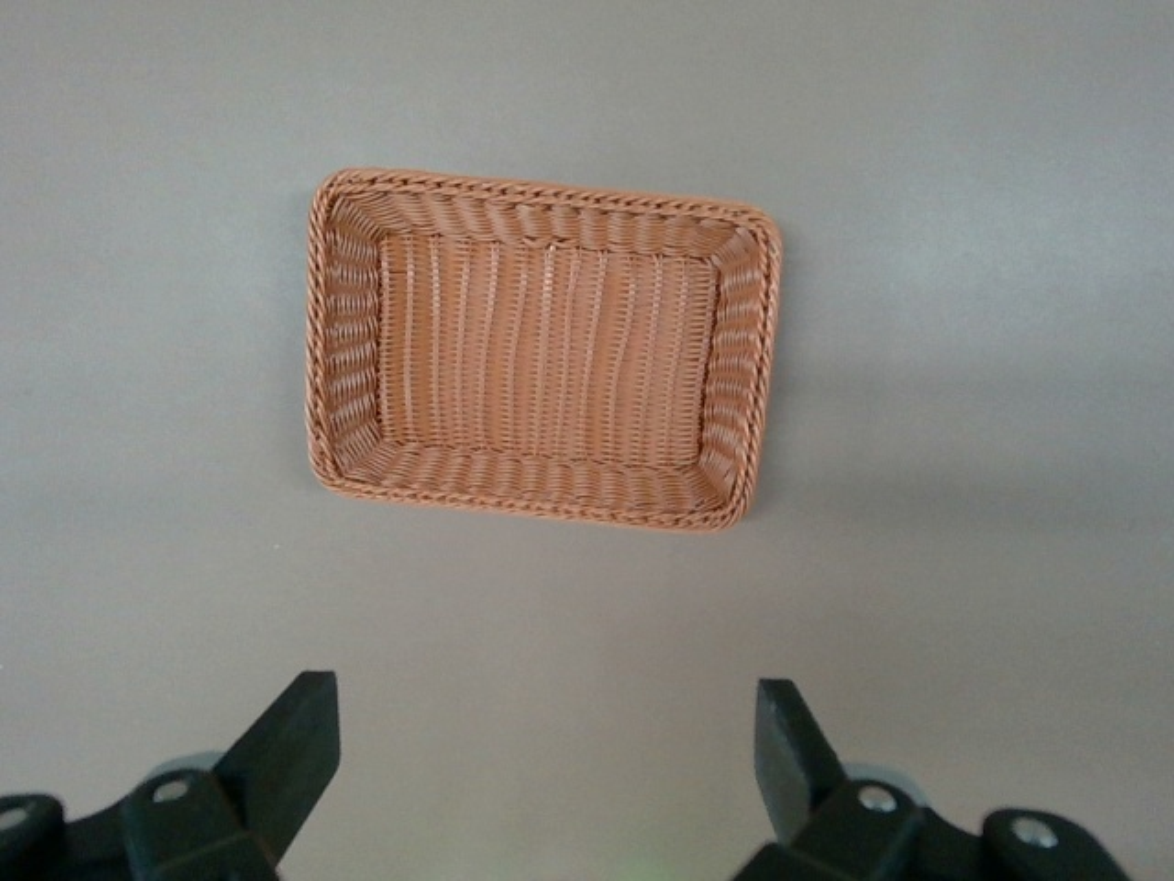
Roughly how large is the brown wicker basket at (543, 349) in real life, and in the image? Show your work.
True size ≈ 34.3 cm
Edge pixels: (308, 327), (768, 372)
Apparent size = √((768 - 308)² + (372 - 327)²) = 462 px
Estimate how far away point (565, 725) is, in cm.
65.1
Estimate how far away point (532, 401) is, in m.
0.596
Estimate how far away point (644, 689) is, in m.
0.643
